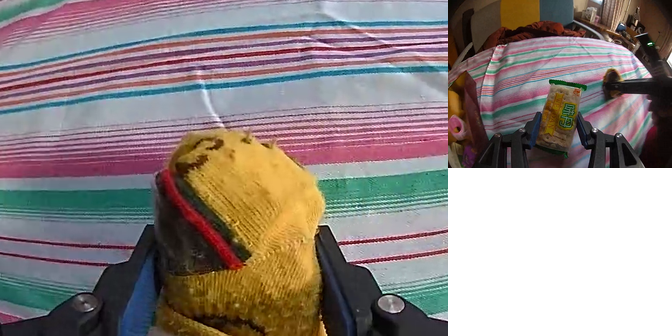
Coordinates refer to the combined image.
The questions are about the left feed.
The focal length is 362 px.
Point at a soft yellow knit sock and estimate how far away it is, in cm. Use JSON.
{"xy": [243, 234], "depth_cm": 9.1}
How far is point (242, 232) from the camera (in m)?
0.091
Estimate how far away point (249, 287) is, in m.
0.090
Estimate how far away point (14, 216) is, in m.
0.155
